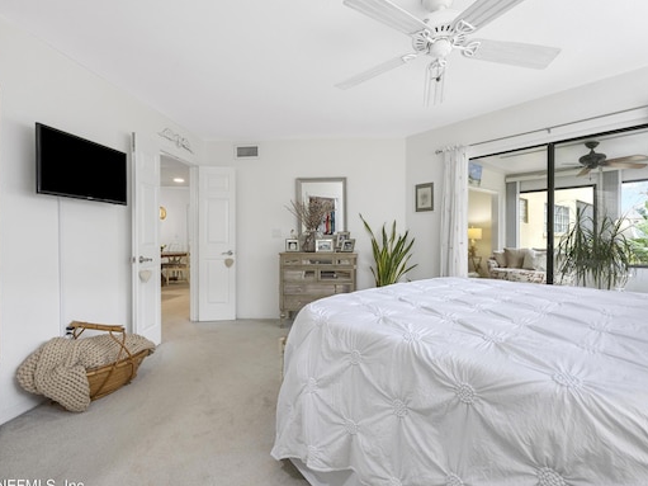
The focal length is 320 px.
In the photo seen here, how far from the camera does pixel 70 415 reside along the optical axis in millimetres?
2197

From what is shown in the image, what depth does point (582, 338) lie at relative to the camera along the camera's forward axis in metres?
1.02

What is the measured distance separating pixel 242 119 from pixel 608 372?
3.82 meters

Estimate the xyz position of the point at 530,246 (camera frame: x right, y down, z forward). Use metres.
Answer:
(2.25, 0.04, 3.31)

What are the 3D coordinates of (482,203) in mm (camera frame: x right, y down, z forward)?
(1971, -487, 3808)

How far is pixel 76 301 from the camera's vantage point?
2644 millimetres

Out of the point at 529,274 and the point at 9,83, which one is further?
the point at 529,274

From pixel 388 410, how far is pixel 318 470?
448mm

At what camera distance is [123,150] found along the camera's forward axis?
3125mm

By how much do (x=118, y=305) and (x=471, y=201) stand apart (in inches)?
153

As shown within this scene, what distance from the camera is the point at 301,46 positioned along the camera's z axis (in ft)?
7.31

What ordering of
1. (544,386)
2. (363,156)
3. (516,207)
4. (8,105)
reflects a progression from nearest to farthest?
1. (544,386)
2. (8,105)
3. (516,207)
4. (363,156)

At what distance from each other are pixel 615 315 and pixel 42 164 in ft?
10.7

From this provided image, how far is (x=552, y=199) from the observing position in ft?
9.81

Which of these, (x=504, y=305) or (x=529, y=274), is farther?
(x=529, y=274)

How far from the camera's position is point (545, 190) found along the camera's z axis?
121 inches

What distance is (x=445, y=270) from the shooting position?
3.65m

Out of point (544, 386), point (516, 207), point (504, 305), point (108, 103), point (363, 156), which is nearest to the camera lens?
point (544, 386)

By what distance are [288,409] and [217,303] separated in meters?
3.16

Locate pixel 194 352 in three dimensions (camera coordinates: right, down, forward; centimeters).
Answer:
(-124, 107, 330)

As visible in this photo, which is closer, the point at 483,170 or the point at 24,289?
the point at 24,289

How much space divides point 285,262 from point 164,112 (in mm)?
2112

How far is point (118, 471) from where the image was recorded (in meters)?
1.66
